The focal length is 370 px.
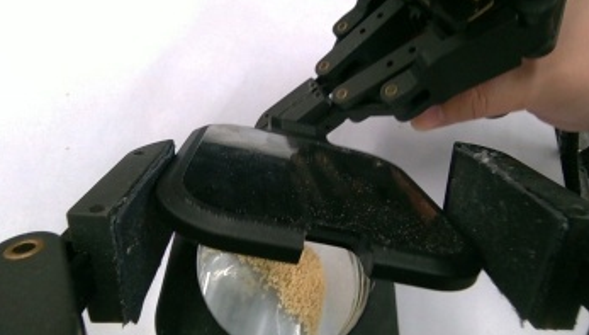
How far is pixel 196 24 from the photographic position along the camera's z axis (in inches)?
11.34

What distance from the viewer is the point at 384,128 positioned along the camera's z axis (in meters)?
0.271

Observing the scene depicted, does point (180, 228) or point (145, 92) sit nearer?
point (180, 228)

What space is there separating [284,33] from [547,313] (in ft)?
0.899

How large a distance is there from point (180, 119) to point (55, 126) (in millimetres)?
75

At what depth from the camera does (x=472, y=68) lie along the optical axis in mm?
146

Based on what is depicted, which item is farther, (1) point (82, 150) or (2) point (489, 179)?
(1) point (82, 150)

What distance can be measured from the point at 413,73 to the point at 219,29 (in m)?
0.194

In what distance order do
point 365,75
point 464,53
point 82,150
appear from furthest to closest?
point 82,150 → point 365,75 → point 464,53

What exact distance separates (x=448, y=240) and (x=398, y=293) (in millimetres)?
137

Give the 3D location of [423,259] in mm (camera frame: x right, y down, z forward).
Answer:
(27, 19, 79)

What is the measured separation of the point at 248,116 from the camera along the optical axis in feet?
0.826

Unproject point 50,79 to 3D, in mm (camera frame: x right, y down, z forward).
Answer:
(-162, -58, 232)

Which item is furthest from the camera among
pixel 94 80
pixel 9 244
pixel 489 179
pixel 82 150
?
pixel 94 80

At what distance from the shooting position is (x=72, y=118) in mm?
222

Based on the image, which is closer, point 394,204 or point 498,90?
point 394,204

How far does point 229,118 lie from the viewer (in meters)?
0.248

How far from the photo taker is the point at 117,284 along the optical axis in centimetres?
7.0

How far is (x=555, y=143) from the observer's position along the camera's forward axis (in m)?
0.299

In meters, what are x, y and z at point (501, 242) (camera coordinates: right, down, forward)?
(0.046, 0.016, 0.084)

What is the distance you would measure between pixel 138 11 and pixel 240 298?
0.886 ft

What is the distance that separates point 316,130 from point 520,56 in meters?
0.086

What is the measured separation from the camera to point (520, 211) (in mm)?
79
